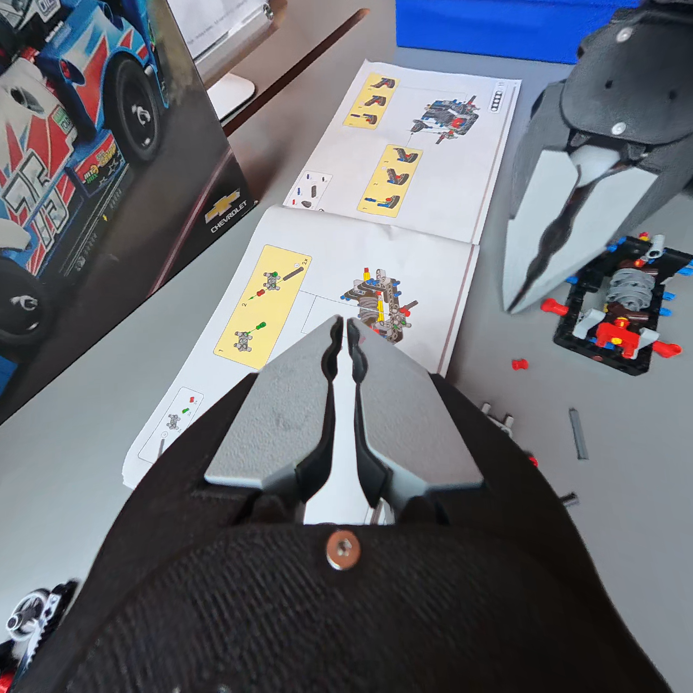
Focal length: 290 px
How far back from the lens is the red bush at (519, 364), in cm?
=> 20.8 cm
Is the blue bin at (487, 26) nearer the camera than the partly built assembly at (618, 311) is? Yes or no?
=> no
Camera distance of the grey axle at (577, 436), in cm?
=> 18.8 cm
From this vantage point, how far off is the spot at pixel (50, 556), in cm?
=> 18.9 cm
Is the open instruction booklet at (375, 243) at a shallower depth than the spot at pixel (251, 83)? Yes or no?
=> yes
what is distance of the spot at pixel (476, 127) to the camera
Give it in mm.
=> 314 mm
